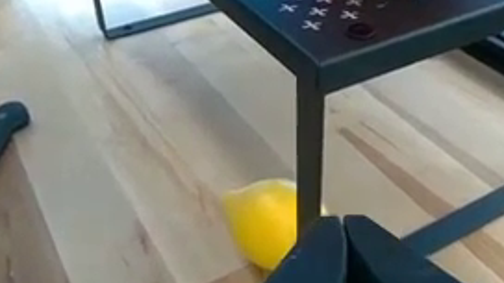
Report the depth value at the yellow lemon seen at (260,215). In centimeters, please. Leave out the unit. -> 28.4
